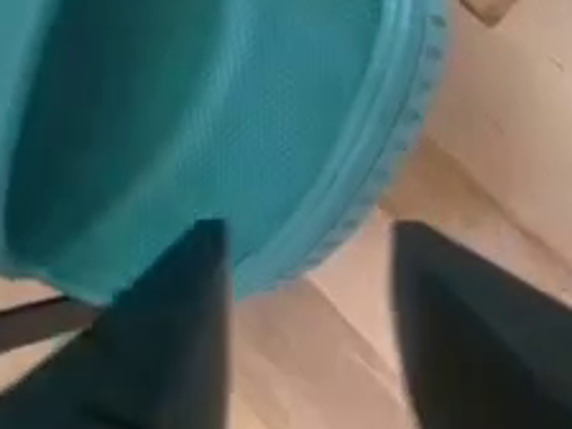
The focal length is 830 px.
Compared to pixel (169, 317), how much farther from the lens is pixel (448, 88) in millimeters? Number only. 146
How far is pixel (537, 72) from where the picture was taken in millimeters? Number only. 212
Tell me how far into the scene pixel (356, 300) sits, measured from the camera. Measure in millimeters. Number only. 239
How far is pixel (386, 195) from where the picture was taken in millimeters? Number only. 233
